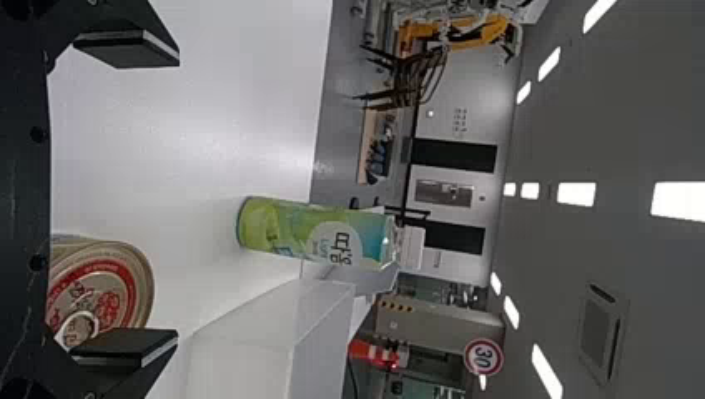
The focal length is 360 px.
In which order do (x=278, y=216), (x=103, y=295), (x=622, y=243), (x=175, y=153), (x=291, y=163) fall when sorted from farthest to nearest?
(x=622, y=243) > (x=291, y=163) > (x=278, y=216) > (x=175, y=153) > (x=103, y=295)

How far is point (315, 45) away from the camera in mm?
492

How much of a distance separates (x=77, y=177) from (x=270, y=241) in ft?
0.590

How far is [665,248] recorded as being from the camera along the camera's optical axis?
109.80 inches

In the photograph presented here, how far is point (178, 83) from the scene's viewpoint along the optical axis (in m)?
0.254

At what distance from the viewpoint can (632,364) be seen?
2.987m

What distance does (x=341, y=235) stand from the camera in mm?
330

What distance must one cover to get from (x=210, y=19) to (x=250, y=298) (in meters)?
0.282

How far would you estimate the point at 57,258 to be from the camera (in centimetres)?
15.6

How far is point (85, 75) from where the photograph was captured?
18.7 centimetres

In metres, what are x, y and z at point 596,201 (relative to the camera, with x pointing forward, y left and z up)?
(4.053, -2.761, -0.043)

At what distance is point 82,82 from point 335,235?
0.214 m

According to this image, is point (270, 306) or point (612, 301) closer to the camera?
point (270, 306)

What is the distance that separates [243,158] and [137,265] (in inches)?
6.74

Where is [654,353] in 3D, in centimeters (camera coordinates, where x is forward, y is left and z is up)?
(275.7, -233.0, -120.1)

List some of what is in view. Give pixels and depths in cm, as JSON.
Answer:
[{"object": "can", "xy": [98, 286], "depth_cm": 17.6}]

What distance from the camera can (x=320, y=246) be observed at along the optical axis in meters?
0.335

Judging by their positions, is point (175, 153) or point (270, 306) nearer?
point (175, 153)
